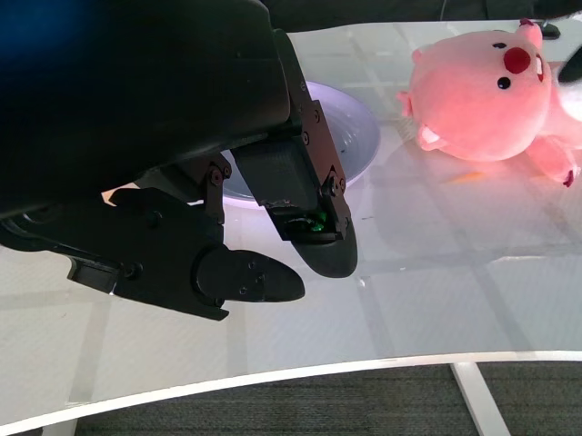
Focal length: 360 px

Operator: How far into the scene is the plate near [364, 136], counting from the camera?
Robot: ~13.5 in
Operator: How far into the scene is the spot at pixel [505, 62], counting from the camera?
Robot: ~11.2 in
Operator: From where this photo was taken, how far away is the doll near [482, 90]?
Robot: ~11.4 in
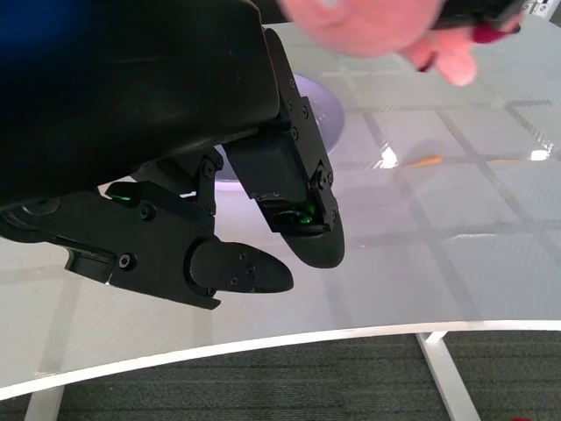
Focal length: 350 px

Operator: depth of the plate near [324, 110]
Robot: ~13.9 in
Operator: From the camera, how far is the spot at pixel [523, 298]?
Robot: ~9.6 in
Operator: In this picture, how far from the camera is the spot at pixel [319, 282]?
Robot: ~9.7 in
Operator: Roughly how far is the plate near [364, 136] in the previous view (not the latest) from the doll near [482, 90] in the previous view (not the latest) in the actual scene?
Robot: ~4.1 in
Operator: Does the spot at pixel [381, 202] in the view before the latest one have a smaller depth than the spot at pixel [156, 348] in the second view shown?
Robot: no
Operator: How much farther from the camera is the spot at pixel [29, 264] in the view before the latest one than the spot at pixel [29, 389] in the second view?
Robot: 2.3 in
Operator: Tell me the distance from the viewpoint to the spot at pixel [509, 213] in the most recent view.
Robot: ~11.8 in
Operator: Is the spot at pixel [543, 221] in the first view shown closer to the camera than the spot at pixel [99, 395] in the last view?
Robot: yes
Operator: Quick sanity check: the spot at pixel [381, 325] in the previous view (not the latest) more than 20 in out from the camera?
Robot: no
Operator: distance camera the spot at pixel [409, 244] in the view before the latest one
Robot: ~11.0 in
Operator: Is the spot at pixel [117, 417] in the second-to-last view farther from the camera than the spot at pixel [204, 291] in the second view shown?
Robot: yes
